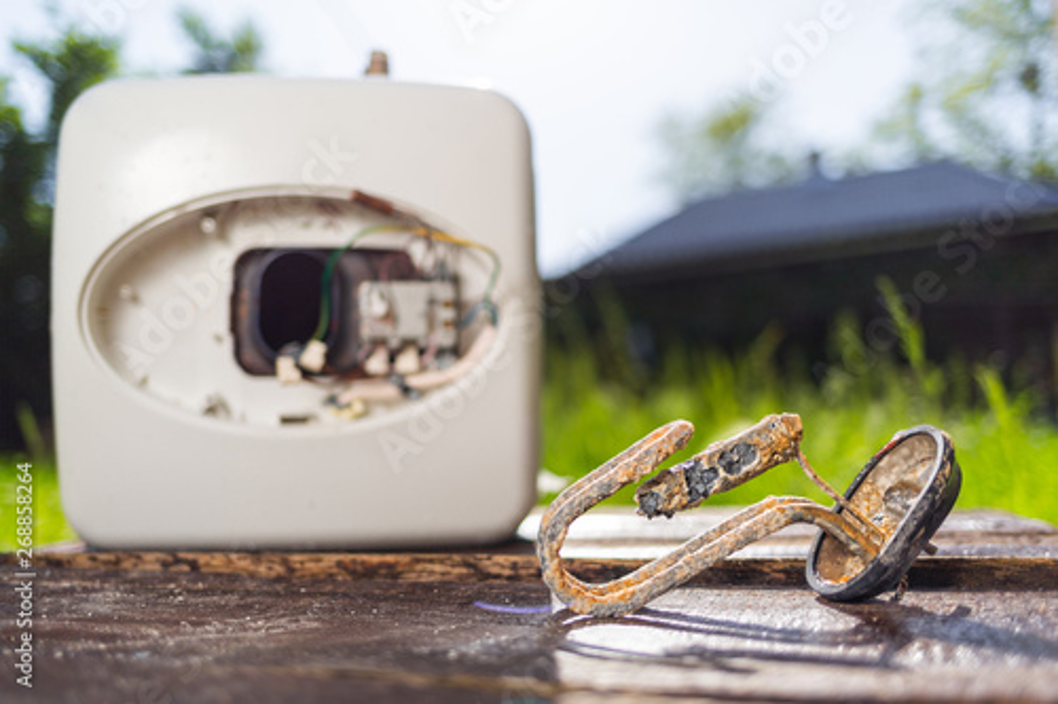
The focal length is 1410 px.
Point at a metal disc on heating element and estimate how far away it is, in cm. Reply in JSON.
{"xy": [896, 508], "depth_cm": 71.8}
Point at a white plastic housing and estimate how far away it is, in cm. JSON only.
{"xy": [178, 335], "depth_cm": 90.5}
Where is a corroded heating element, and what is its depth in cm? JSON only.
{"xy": [686, 495], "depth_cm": 68.6}
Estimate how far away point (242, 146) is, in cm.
87.5
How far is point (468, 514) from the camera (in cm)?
87.0
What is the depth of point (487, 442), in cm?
87.5
